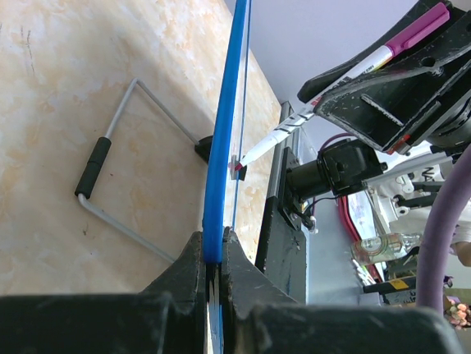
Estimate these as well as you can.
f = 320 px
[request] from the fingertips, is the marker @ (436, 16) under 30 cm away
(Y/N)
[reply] Y.
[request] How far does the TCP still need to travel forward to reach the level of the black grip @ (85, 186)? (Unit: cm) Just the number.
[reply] 6.5
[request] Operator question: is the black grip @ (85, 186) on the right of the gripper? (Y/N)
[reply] N.
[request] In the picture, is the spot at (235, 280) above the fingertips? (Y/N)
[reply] N.
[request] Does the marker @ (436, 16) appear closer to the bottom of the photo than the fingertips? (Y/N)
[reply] N.
